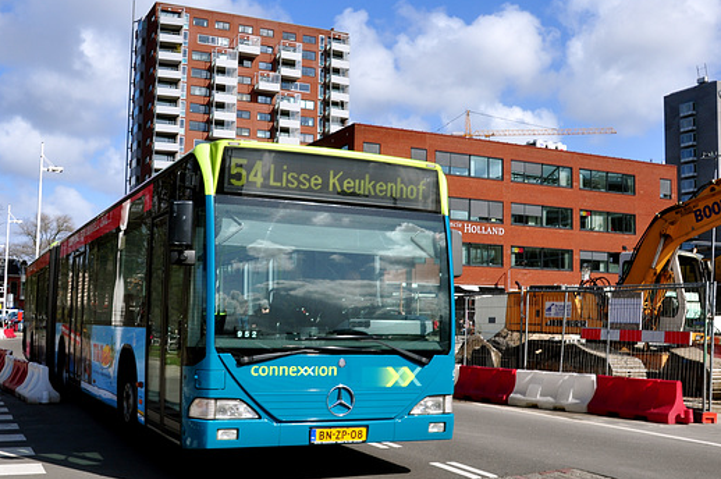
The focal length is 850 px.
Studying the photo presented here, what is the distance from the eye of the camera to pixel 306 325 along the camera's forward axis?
25.8 feet

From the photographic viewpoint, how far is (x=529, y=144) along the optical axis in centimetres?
6921

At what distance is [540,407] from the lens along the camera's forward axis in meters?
16.7

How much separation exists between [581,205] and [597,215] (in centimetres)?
176

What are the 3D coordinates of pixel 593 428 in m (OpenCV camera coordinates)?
(3.65, 2.96, 13.50)

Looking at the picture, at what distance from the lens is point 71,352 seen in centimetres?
1529

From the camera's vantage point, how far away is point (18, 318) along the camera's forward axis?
68557mm

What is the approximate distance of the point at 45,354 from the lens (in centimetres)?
1961

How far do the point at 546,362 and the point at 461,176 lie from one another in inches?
1543

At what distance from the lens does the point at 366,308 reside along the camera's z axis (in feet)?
26.7

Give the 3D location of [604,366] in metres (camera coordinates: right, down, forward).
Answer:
(5.31, 2.77, 18.78)

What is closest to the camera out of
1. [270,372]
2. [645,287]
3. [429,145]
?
[270,372]

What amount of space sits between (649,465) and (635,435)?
10.3 feet

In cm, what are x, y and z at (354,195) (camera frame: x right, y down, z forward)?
(-6, -44, 854)

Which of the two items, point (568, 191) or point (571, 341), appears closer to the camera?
point (571, 341)

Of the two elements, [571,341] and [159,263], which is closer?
[159,263]

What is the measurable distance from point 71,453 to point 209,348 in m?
3.46

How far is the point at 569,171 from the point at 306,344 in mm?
59021

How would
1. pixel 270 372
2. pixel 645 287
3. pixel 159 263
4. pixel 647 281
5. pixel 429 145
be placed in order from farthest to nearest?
pixel 429 145
pixel 647 281
pixel 645 287
pixel 159 263
pixel 270 372

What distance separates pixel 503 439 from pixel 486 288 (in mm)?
47842

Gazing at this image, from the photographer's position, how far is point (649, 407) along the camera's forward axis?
15.0 meters

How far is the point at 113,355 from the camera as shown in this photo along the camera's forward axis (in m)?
11.3

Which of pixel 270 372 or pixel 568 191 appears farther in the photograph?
pixel 568 191
